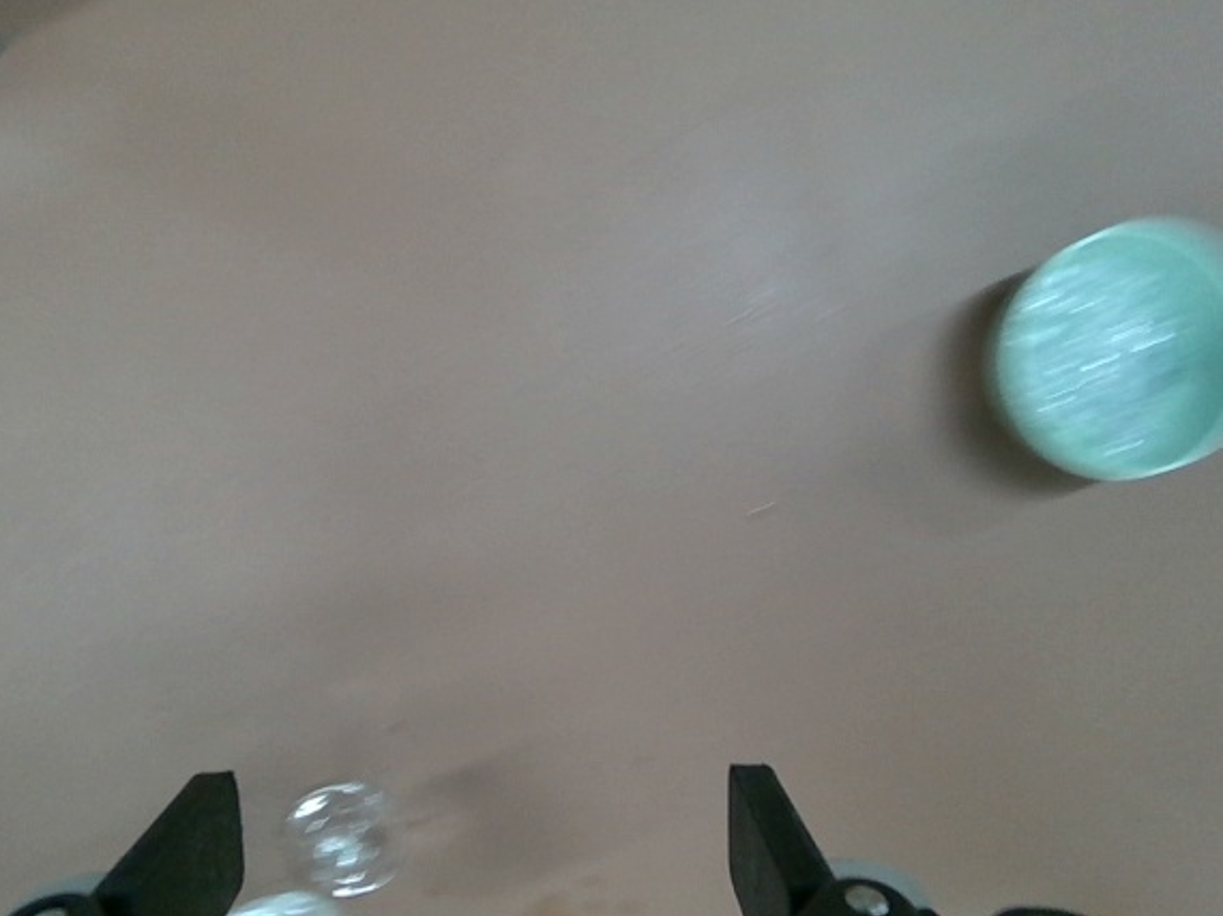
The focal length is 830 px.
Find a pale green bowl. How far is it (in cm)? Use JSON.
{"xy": [1106, 348], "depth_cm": 46.6}
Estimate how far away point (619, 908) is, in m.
0.511
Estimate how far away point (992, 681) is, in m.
0.505
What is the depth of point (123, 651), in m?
0.498
